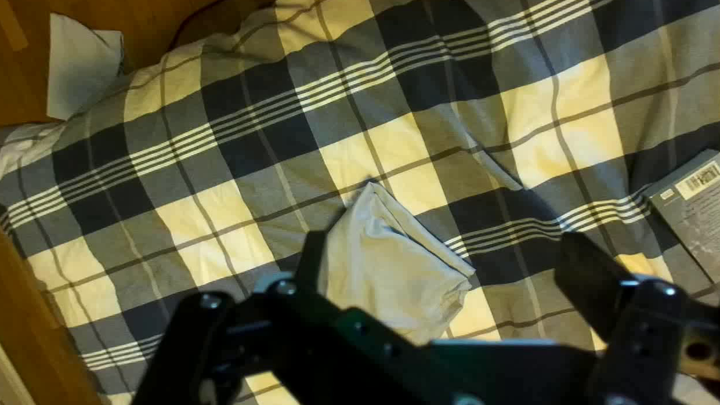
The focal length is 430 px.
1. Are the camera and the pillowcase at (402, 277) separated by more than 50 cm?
yes
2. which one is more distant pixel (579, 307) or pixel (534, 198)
pixel (534, 198)
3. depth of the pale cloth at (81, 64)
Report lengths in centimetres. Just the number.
129
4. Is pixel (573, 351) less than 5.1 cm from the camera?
no
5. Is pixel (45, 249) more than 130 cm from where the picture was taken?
no
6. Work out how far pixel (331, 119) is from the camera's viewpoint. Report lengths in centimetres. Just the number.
66
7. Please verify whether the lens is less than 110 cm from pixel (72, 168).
yes
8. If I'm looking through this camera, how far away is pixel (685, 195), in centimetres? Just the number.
61
